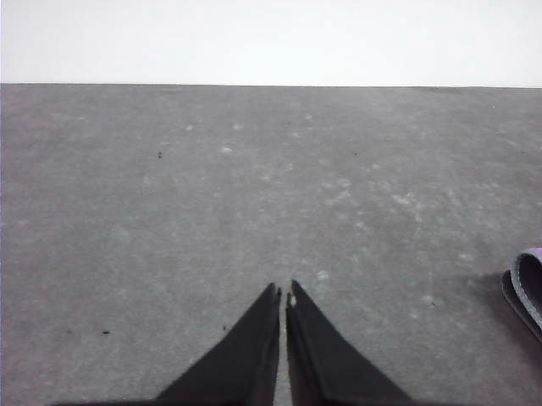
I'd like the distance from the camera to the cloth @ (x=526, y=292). The camera is 0.260 m from the cloth @ (x=526, y=292).
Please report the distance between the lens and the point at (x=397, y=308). Depth: 0.272 m.
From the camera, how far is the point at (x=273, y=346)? Maybe 0.098 m.
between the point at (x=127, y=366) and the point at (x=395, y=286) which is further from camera The point at (x=395, y=286), by depth.
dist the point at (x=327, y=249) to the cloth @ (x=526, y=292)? That's roughly 0.143 m.
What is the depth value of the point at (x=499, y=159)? 0.488 m from the camera.
